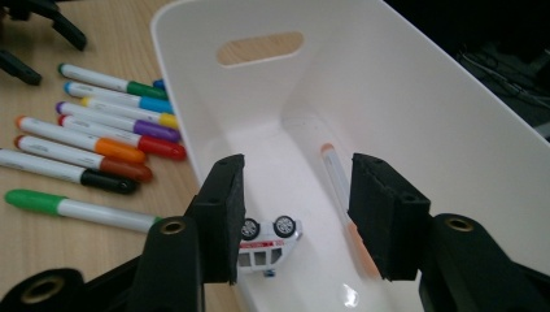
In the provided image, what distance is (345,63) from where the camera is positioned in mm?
271

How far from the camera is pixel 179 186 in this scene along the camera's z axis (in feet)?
0.90

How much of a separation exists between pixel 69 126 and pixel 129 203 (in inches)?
4.13

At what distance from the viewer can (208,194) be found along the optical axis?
0.249 ft

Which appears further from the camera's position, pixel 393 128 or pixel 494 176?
pixel 393 128

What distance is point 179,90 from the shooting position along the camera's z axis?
0.22 metres

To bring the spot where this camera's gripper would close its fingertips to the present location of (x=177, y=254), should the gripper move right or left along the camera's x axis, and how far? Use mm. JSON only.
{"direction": "left", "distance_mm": 29}

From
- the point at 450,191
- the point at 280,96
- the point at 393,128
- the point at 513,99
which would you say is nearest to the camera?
the point at 450,191

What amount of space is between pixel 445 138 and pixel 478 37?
6.049ft

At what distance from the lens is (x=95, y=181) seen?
251 mm

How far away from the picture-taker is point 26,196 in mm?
232

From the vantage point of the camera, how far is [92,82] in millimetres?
324

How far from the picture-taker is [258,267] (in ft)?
0.71

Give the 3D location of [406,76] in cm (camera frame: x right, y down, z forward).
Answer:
(10.6, -6.4, 22.6)

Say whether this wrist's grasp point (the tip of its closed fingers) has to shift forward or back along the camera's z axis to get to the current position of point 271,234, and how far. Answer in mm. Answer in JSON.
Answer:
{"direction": "forward", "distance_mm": 103}

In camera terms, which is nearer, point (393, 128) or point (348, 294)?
point (348, 294)

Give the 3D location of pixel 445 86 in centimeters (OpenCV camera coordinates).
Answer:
(12.2, -5.0, 20.1)

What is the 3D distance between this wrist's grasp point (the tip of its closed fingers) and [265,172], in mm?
178

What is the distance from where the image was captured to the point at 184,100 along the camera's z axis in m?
0.23

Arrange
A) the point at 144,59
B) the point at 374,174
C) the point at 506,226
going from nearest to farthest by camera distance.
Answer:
the point at 374,174 → the point at 506,226 → the point at 144,59

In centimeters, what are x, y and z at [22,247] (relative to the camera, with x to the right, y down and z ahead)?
(-20.3, 7.4, 22.6)

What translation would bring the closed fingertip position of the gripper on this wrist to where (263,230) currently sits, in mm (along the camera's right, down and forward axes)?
(-17, 51, 105)

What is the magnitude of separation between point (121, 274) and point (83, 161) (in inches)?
9.61

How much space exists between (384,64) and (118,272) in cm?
24.3

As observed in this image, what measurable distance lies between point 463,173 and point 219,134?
22.1cm

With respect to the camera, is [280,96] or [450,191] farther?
[280,96]

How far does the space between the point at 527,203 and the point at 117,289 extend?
0.22 m
